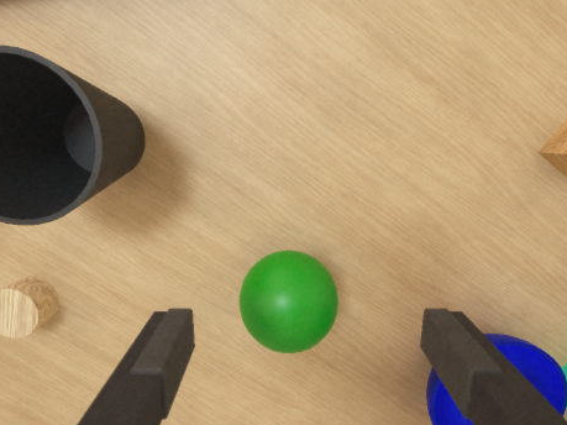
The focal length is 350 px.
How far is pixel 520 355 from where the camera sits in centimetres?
27.1

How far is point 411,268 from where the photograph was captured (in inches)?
10.55

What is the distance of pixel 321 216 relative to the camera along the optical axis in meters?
0.258

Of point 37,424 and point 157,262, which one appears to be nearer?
point 157,262

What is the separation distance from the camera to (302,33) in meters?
0.230

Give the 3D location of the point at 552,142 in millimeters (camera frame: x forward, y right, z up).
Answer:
(241, 188, 49)

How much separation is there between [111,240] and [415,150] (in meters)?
0.233

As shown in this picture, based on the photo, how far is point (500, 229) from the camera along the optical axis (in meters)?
0.262

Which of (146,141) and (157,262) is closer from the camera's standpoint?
(146,141)

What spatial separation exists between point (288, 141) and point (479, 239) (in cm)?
16.2

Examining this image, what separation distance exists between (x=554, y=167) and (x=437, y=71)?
4.42 inches

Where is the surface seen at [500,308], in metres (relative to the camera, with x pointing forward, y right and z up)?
(0.276, 0.172, -0.076)

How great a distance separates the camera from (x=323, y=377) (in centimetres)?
28.9

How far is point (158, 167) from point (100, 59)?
0.080 meters

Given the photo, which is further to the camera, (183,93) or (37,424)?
(37,424)

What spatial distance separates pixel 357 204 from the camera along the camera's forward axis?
256mm

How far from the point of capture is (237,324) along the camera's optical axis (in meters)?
0.277
